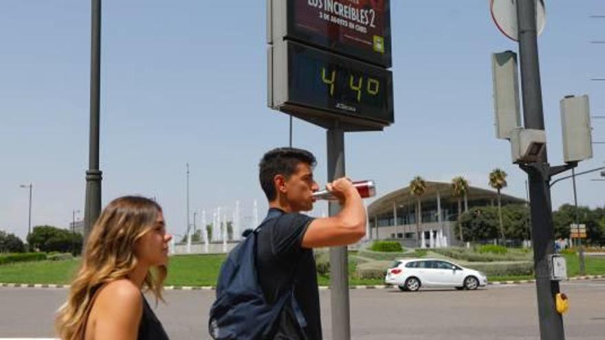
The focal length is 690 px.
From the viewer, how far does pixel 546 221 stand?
6.16m

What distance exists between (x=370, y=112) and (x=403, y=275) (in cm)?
2131

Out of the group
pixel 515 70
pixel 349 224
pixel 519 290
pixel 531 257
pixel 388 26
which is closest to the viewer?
pixel 349 224

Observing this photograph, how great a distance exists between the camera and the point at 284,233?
2.86m

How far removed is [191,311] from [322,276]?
54.7ft

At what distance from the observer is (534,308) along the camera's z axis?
17500 mm

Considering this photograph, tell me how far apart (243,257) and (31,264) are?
179 feet

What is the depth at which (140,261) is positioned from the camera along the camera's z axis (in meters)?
2.45

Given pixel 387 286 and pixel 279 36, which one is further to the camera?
pixel 387 286

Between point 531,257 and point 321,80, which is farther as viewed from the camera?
point 531,257

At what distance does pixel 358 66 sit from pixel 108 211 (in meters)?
4.68

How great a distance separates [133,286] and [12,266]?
53.3 metres

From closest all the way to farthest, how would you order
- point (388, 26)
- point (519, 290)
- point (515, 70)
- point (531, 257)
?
point (515, 70) < point (388, 26) < point (519, 290) < point (531, 257)

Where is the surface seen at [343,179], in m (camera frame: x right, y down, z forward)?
(0.18, 0.04, 3.00)

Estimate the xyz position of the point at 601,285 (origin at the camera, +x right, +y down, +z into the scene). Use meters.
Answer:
(12.57, 4.86, 29.16)

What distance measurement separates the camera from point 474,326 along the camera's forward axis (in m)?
13.4

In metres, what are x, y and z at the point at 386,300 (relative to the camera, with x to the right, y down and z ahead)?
(2.63, 4.08, 21.62)

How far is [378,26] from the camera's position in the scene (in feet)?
23.6

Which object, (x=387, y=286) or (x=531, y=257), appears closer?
(x=387, y=286)

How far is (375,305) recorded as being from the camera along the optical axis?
19.5 metres

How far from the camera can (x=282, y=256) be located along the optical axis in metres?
2.87

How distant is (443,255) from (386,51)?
46505 millimetres

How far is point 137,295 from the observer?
2.25 metres
